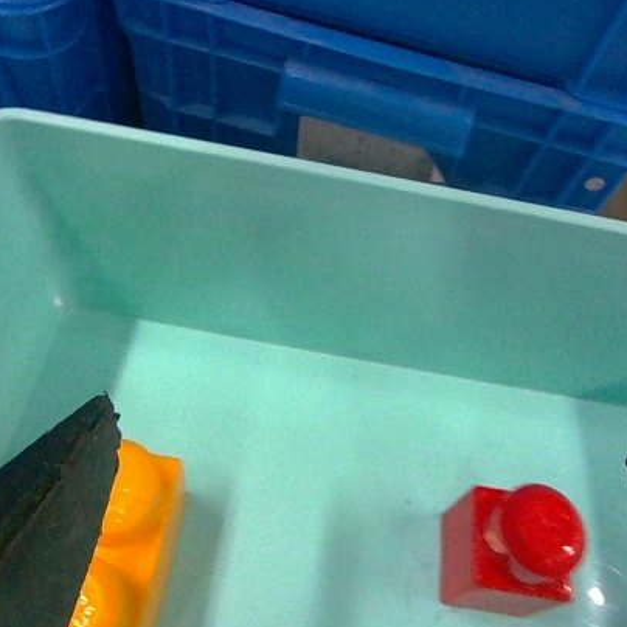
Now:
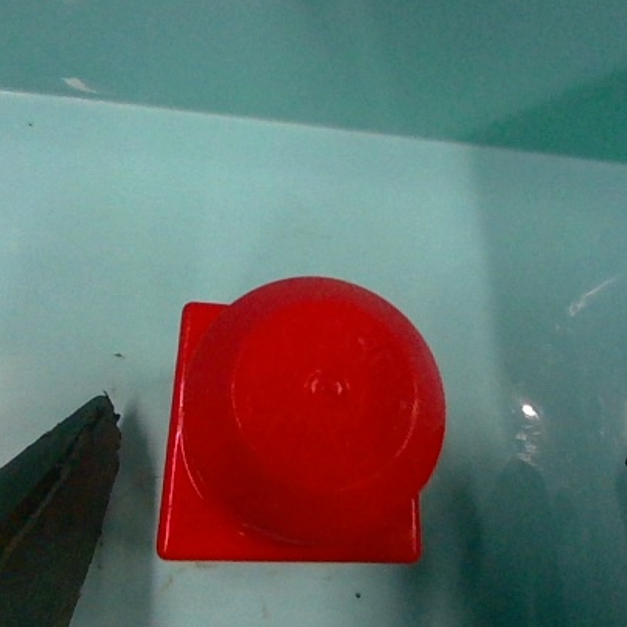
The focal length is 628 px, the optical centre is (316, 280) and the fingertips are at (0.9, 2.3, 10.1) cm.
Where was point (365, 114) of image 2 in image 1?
[519, 378]
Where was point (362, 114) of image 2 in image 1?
[517, 378]
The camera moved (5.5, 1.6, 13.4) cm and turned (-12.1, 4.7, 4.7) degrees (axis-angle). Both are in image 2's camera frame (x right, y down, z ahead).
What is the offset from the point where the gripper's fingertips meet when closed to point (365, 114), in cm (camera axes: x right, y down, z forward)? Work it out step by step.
Same point in image 1: (519, 378)
Lens distortion: small
With the camera's turn undone = (519, 378) rotated by (12.1, -4.7, -4.7) degrees = (464, 230)
Disparity in y = 230 - 114 = 116 px
Pixels from centre = 230 - 280 = -50 px
Depth = (focal length * move down - pixels from centre * move ahead) / disparity = (628 * 1.6 - (-50) * 13.4) / 116 = (1004.8 - (-670)) / 116 = 1674.8 / 116 = 14.4 cm
Right of the camera = (x - centre x) * depth / focal length = (365 - 316) * 14.4 / 628 = 1.1 cm
Down from the camera = (y - centre y) * depth / focal length = (114 - 280) * 14.4 / 628 = -3.8 cm
Offset = (right, down, depth) - fingertips = (1.1, -3.8, 14.4) - (0.9, 2.3, 10.1) = (0.2, -6.1, 4.3) cm
Would closing now pinch that exact spot? no
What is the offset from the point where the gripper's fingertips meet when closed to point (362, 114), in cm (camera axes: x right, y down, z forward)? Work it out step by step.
Same point in image 1: (517, 378)
Lens distortion: small
With the camera's turn undone = (517, 378) rotated by (12.1, -4.7, -4.7) degrees = (462, 230)
Disparity in y = 230 - 114 = 116 px
Pixels from centre = 230 - 280 = -50 px
Depth = (focal length * move down - pixels from centre * move ahead) / disparity = (628 * 1.6 - (-50) * 13.4) / 116 = (1004.8 - (-670)) / 116 = 1674.8 / 116 = 14.4 cm
Right of the camera = (x - centre x) * depth / focal length = (362 - 316) * 14.4 / 628 = 1.1 cm
Down from the camera = (y - centre y) * depth / focal length = (114 - 280) * 14.4 / 628 = -3.8 cm
Offset = (right, down, depth) - fingertips = (1.1, -3.8, 14.4) - (0.9, 2.3, 10.1) = (0.2, -6.1, 4.3) cm
Would closing now pinch that exact spot? no
